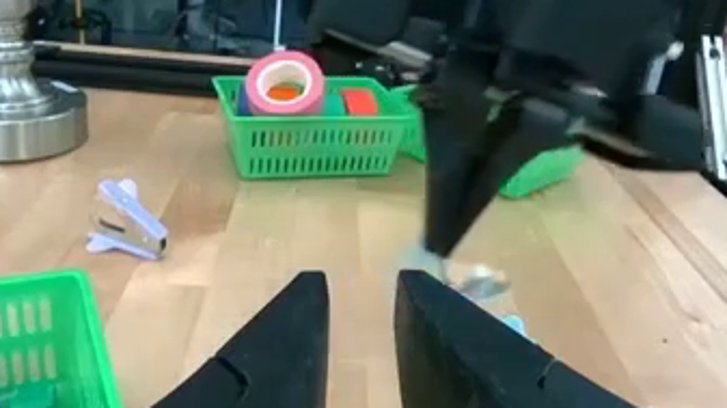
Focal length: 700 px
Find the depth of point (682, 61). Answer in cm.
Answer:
77.0 cm
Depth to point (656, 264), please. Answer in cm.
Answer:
52.6 cm
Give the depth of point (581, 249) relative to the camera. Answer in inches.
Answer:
21.0 in
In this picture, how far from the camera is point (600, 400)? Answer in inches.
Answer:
2.7 in
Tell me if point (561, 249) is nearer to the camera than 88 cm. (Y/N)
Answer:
Y
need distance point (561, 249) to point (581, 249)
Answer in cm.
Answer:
1.5 cm
